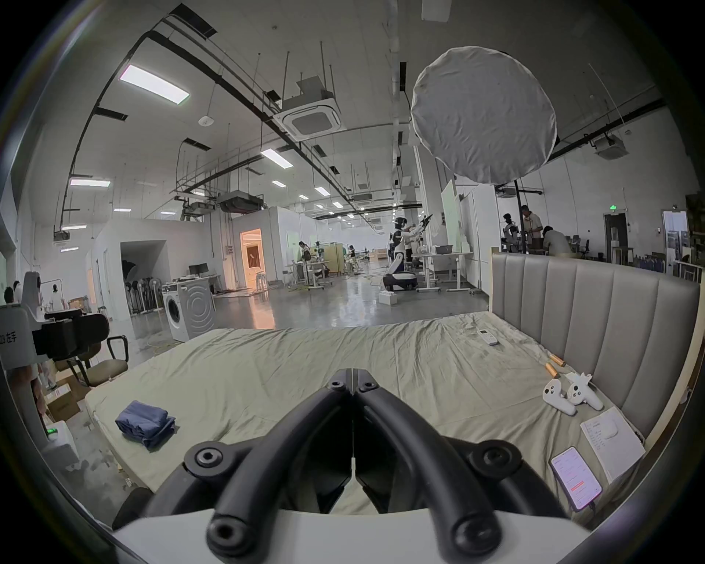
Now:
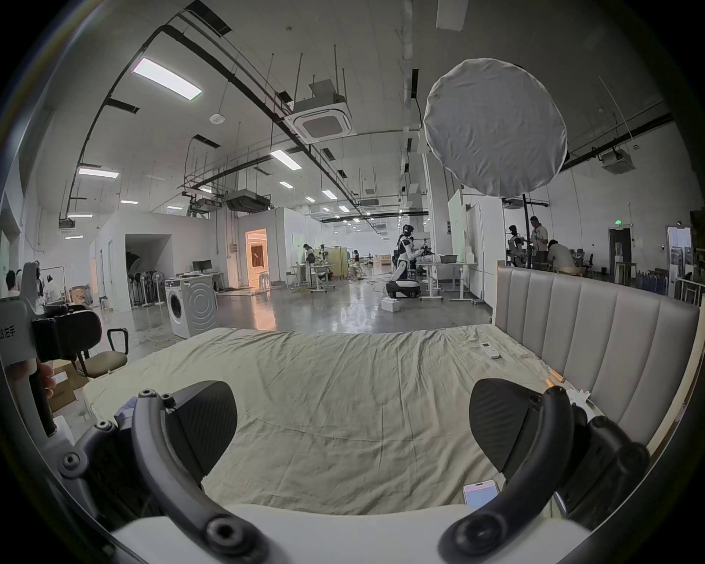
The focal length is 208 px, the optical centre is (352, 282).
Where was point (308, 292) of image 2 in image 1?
[306, 290]
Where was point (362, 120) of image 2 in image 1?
[352, 115]
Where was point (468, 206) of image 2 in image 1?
[461, 196]
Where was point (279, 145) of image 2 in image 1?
[269, 144]
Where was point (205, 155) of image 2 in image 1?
[196, 158]
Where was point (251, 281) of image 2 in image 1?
[248, 281]
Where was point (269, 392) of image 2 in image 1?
[267, 388]
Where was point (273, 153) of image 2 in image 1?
[264, 152]
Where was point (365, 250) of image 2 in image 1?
[360, 246]
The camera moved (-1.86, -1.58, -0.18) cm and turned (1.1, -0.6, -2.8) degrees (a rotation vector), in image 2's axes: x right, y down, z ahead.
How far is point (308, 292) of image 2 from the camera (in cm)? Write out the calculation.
Same point in image 1: (306, 290)
Lens distortion: small
With the camera's turn undone = (306, 290) rotated by (-1.1, 0.6, 2.8) degrees = (308, 292)
Parallax in x = 308 - 308 = 0 px, too small to triangulate
Depth ≈ 579.0 cm
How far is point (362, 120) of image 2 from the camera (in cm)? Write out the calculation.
Same point in image 1: (352, 115)
Lens distortion: too large to triangulate
Depth ≈ 500.3 cm
